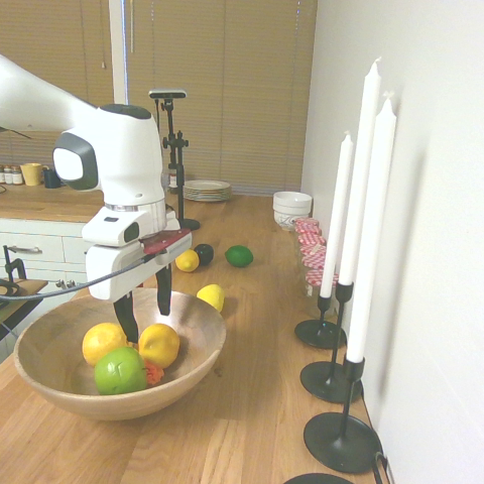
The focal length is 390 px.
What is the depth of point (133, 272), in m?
0.570
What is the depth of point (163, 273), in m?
0.658
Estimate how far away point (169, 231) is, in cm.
64.9
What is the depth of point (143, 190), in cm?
54.2
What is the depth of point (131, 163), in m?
0.521
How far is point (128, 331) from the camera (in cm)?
60.3
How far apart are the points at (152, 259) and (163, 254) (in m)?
0.030
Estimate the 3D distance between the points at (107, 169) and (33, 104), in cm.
25.3
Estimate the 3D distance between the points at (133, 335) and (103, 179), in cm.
23.7
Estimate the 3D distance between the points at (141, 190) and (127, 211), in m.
0.035
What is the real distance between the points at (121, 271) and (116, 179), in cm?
12.6
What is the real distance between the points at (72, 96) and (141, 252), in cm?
32.9
